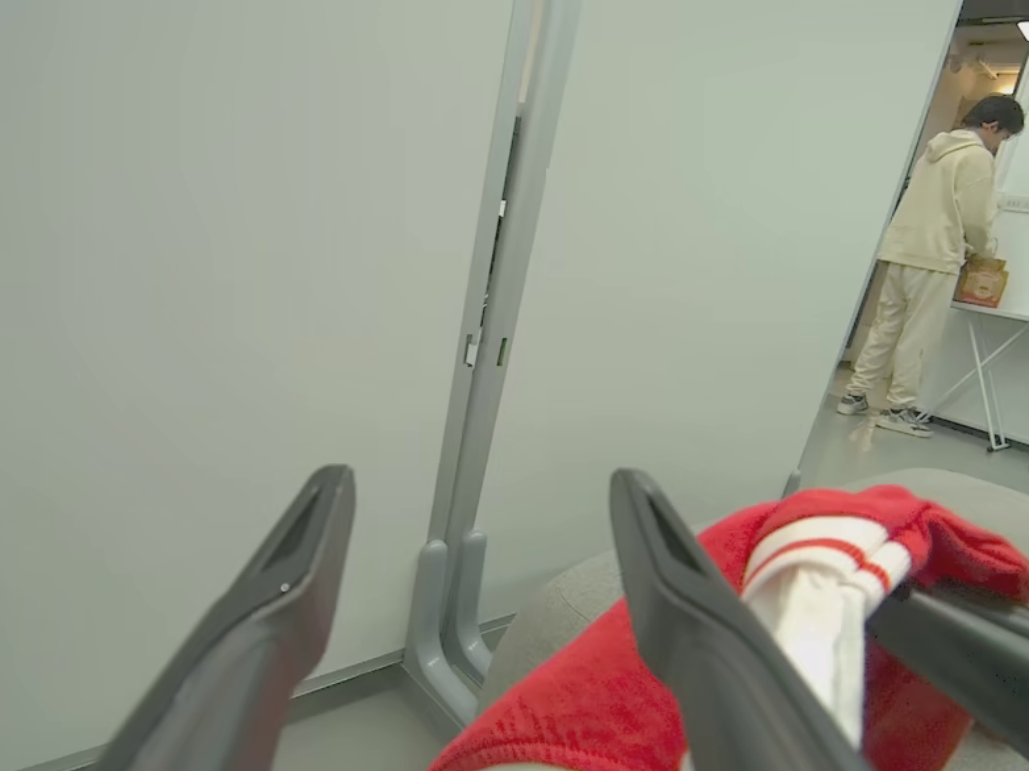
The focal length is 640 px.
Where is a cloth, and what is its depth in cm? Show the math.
Location: (938, 232)
Opposite edges: (933, 269), (963, 129)
Apparent span = sqrt((963 - 933)^2 + (269 - 129)^2) = 143 px
Actual span ≈ 62.3 cm
Depth = focal length * actual span / apparent span = 640 * 62.3 / 143 = 278.8 cm
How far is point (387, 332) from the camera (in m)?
0.659
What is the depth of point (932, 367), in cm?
345.2
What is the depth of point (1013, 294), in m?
3.267
